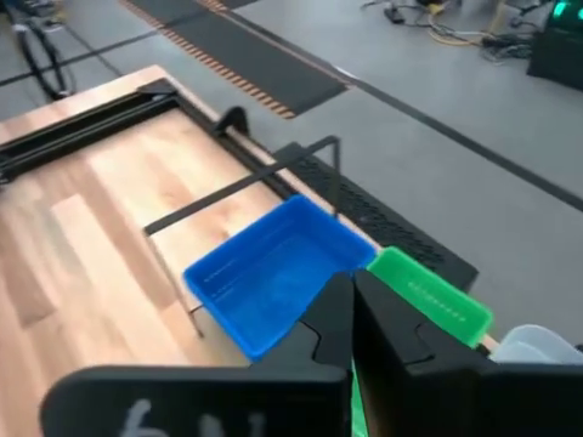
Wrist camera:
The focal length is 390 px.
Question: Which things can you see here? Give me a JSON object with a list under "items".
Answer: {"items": ["blue bin", "green bin", "white container", "wooden table", "black gripper", "black metal frame", "floor mat", "cables"]}

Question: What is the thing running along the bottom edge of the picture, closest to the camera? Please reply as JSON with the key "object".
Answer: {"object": "black gripper"}

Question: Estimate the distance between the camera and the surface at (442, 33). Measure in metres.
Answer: 2.87

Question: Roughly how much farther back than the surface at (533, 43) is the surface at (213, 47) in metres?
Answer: 0.51

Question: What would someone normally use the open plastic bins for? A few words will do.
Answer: holding or sorting small items

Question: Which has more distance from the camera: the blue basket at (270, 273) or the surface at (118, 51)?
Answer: surface at (118, 51)

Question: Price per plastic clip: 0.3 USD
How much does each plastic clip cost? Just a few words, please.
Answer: 0.3 USD

